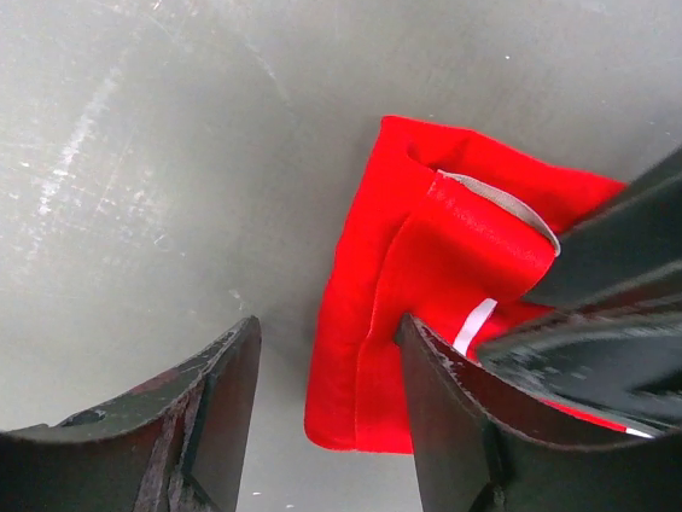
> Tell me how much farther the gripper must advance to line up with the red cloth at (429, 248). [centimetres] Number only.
0.8
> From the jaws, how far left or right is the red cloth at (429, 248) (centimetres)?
right by 2.8
